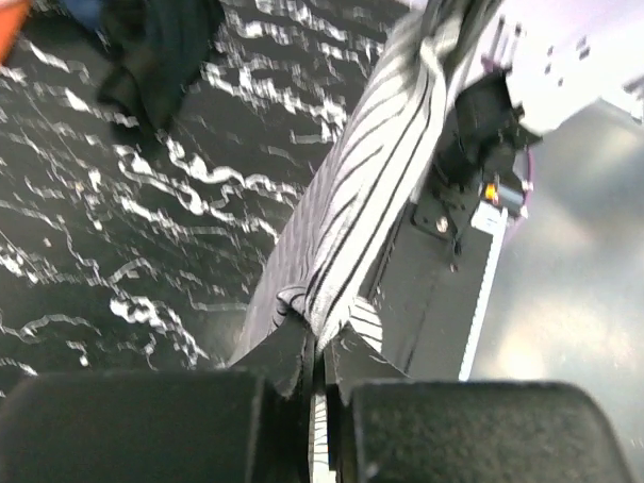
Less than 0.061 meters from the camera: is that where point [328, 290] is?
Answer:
no
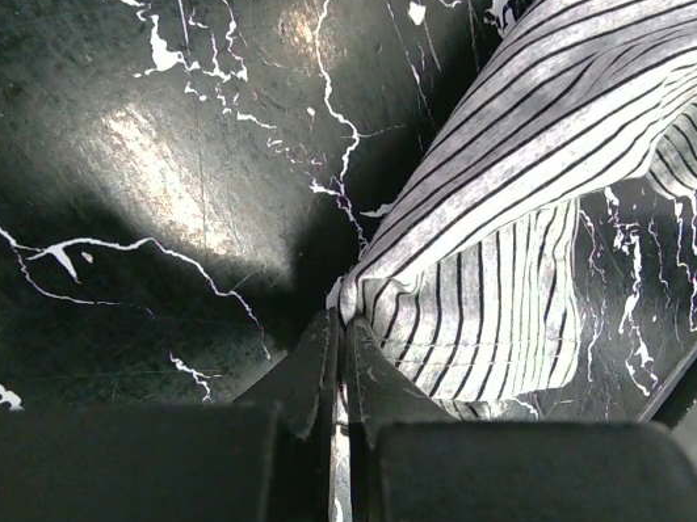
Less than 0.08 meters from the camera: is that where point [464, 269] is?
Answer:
no
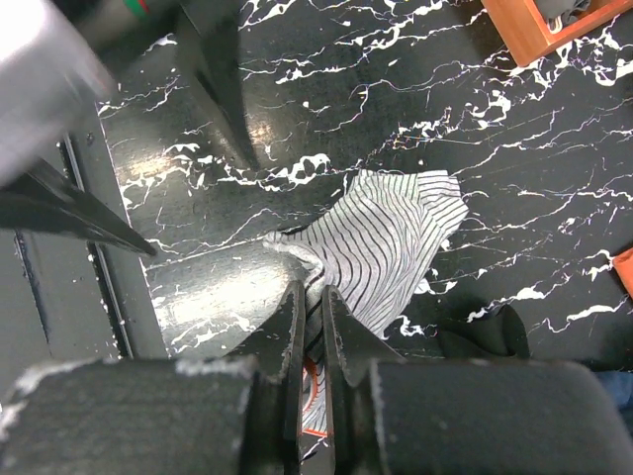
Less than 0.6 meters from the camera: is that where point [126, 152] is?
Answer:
yes
